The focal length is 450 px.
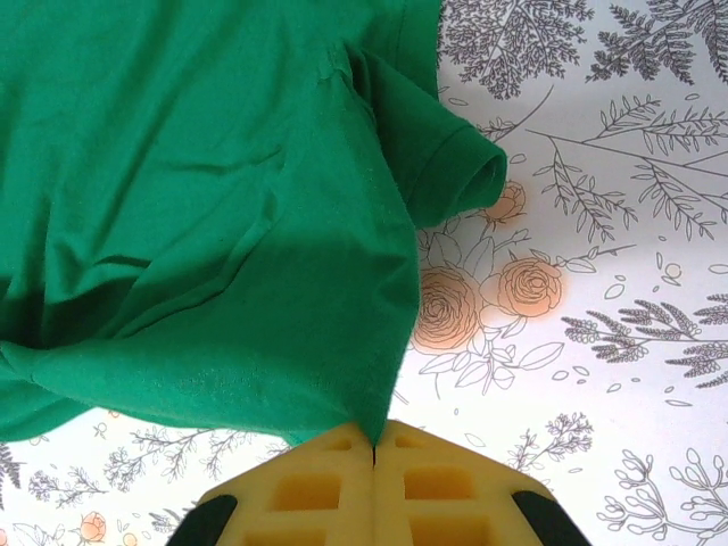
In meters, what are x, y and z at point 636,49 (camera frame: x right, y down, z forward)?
(0.114, -0.095, 0.186)

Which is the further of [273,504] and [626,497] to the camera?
[626,497]

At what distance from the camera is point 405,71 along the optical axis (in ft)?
0.690

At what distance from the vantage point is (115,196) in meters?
0.244

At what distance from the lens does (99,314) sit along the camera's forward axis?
9.71 inches

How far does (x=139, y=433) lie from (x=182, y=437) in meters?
0.029

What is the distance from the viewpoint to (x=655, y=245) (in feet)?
0.597

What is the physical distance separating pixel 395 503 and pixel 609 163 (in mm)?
179

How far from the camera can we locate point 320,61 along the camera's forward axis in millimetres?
216

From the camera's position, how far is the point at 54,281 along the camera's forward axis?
24.3cm

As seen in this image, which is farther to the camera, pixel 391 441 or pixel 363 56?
pixel 363 56

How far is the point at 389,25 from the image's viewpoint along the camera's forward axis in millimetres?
214

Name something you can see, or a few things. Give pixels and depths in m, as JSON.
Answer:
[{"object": "green cloth", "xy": [206, 205], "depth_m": 0.234}, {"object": "sleeve", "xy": [455, 171], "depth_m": 0.177}]

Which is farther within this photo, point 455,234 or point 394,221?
point 455,234

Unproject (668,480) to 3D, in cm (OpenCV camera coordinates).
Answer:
(12.2, 8.4, 17.8)

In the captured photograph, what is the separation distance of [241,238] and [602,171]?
0.552 ft

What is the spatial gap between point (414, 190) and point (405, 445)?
123 millimetres

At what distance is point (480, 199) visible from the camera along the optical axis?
0.187 meters
